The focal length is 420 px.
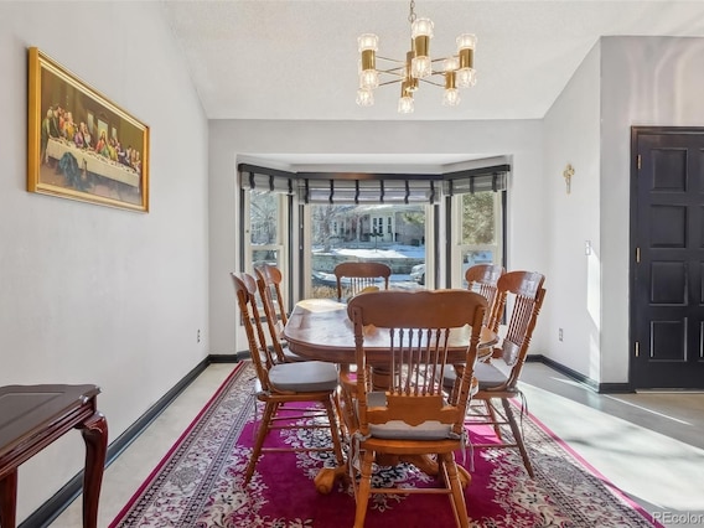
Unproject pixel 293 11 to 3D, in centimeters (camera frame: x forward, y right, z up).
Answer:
(315, -44, 188)

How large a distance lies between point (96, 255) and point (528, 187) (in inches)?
152

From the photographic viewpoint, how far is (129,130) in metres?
2.53

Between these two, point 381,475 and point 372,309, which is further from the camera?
point 381,475

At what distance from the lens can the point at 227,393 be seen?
3360 millimetres

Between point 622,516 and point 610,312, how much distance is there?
6.48 feet

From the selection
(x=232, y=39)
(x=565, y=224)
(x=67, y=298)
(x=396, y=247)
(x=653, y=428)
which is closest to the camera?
(x=67, y=298)

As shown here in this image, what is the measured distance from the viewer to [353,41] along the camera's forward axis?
11.3 ft

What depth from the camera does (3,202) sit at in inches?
60.3

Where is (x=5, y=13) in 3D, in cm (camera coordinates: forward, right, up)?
(155, -131, 95)

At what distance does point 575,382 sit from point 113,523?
3.52 metres

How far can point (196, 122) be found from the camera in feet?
12.6

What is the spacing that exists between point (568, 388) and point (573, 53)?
9.09ft

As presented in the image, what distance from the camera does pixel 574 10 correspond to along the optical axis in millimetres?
3217

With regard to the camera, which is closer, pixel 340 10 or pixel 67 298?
pixel 67 298

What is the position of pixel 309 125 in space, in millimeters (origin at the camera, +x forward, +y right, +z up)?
(4248, -434, 1391)

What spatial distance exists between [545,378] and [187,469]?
303 centimetres

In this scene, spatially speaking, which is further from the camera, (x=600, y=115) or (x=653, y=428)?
(x=600, y=115)

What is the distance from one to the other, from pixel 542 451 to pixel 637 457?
0.50 meters

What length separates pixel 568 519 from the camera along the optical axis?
6.02 feet

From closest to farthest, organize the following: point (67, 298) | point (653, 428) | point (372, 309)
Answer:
point (372, 309)
point (67, 298)
point (653, 428)

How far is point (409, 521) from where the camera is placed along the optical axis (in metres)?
1.78

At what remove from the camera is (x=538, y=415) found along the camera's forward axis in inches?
117
